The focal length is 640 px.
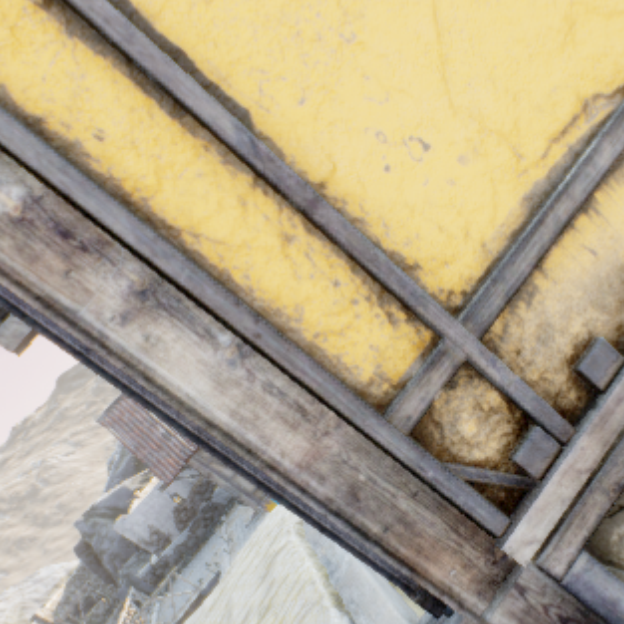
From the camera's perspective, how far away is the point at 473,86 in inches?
82.6

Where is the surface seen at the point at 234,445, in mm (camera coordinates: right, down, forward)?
(-216, 396, 1877)

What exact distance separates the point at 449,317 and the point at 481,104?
68 cm

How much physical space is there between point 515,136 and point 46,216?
138cm

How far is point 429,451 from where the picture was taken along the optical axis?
1.96 metres

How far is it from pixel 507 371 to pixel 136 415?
2289 cm

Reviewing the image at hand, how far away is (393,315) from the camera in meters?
1.98

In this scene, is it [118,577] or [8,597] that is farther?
[8,597]

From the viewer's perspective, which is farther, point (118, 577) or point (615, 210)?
point (118, 577)

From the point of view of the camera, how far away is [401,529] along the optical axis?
6.30 ft

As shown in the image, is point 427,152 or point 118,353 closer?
point 118,353

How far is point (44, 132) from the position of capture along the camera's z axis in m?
1.90

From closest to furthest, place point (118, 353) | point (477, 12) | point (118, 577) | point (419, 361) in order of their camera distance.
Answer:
point (118, 353) < point (419, 361) < point (477, 12) < point (118, 577)

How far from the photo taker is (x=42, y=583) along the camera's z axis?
44.5 meters

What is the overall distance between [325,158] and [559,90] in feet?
2.70

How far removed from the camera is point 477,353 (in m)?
1.98

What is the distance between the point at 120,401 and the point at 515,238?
23.7m

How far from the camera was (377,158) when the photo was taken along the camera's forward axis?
203 centimetres

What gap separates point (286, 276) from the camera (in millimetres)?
1949

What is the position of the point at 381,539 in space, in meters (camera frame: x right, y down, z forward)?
(0.22, 0.71, 1.91)

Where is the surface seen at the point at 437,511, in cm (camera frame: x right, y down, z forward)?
(40, 64, 194)

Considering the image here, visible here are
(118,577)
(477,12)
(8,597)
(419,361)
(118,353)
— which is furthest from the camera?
(8,597)

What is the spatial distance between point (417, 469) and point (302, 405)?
0.41 metres
